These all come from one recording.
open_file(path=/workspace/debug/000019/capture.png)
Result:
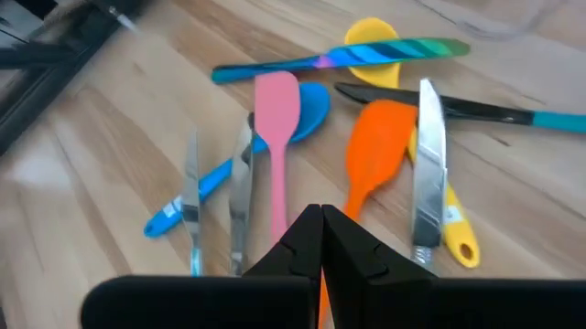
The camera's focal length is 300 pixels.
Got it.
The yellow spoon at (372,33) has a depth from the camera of 24.4 cm.
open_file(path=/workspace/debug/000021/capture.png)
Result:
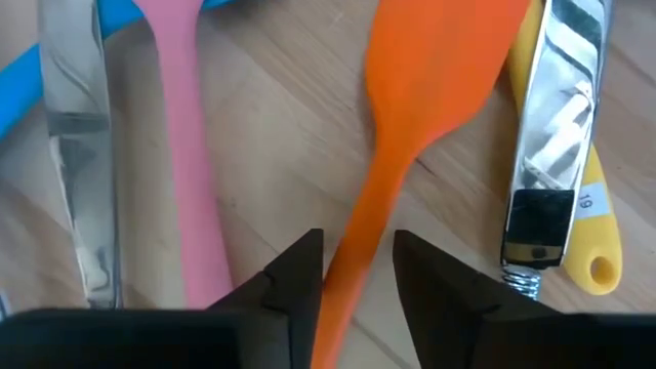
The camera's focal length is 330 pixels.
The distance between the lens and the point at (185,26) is 9.5 cm.
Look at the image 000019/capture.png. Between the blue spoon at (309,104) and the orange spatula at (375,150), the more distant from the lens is the blue spoon.
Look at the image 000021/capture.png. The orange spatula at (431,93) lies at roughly 10.0 cm from the camera.
